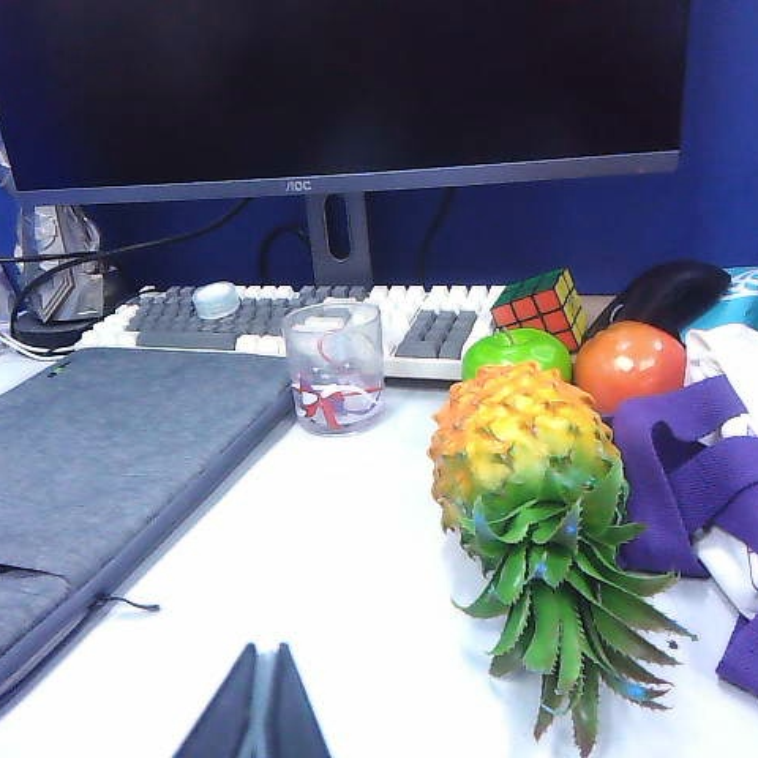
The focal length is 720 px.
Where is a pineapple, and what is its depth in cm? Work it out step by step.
Position in the image: (517, 444)
Endpoints: (470, 378), (606, 686)
Apparent size = √((606 - 470)² + (686 - 378)²) = 337 px
Real size ≈ 16.6 cm
Depth = focal length × real size / apparent size = 720 × 16.6 / 337 = 35.5 cm
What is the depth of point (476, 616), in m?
0.344
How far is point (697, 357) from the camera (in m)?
0.465
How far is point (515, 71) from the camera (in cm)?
56.0
